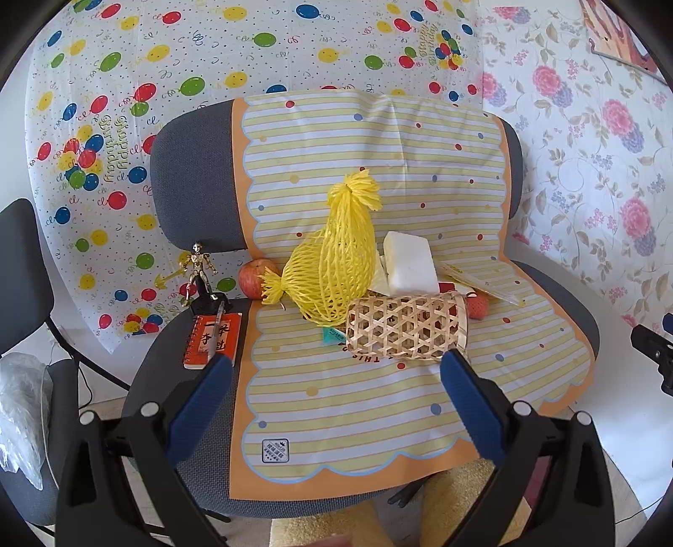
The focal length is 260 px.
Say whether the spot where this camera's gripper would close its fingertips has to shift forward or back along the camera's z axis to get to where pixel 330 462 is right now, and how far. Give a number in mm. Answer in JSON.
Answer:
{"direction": "forward", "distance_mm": 87}

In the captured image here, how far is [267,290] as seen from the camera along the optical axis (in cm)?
39.6

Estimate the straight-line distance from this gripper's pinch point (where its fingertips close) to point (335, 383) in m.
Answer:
0.189

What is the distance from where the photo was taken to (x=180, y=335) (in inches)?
14.12

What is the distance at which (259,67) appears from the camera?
386 mm

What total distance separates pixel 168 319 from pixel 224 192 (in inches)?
17.40

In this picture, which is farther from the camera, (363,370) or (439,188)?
(439,188)

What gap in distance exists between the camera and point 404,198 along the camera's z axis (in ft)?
1.443

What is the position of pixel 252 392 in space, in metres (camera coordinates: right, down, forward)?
(-0.104, 0.135, 0.291)

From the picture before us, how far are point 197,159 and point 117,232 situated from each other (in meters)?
0.294

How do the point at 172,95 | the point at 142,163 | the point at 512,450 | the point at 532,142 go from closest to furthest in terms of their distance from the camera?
the point at 512,450 → the point at 172,95 → the point at 142,163 → the point at 532,142

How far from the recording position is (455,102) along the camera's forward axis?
2.019 ft

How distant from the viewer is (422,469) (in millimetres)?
206

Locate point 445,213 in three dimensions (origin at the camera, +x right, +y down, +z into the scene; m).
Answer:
(0.223, -0.144, 0.481)

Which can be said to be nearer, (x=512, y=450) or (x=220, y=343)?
(x=512, y=450)

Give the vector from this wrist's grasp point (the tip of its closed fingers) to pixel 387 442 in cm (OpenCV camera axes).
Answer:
(5.4, 13.0, 10.0)

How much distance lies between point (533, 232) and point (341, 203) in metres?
0.766

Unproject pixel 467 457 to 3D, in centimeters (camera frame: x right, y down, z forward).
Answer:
(14.8, 19.4, 21.5)

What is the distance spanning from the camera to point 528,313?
1.244ft

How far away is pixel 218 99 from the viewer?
1.289 ft

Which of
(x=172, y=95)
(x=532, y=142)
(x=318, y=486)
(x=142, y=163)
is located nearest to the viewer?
(x=318, y=486)

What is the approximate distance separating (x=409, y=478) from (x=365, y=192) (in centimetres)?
30.7

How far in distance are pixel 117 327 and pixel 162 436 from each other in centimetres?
76.3

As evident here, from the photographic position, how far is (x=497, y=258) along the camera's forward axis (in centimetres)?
54.6

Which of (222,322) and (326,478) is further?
(222,322)

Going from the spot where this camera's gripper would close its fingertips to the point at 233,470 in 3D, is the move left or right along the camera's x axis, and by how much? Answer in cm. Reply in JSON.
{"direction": "left", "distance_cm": 10.7}

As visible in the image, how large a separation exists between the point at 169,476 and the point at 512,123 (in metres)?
1.010
